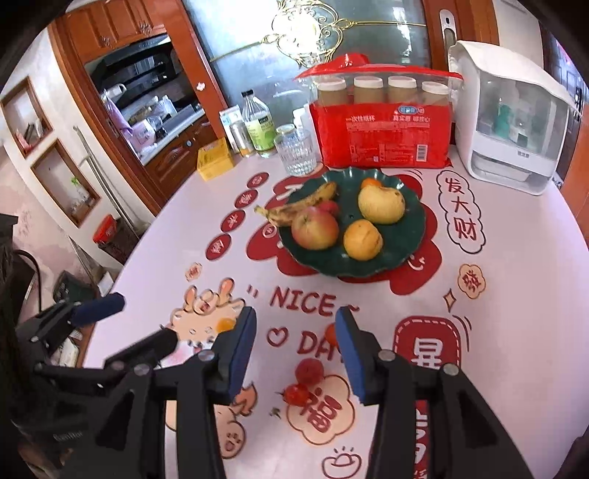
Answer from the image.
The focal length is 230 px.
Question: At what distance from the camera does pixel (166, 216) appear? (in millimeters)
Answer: Roughly 550 mm from the viewpoint.

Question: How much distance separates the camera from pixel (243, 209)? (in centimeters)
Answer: Roughly 46.2 cm from the viewpoint.

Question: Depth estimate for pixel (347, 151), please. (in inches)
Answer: Depth: 16.2 in.

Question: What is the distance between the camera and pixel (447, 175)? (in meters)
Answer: Depth: 0.375 m.

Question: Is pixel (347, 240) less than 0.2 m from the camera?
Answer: No

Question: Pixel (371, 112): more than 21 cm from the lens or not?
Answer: Yes

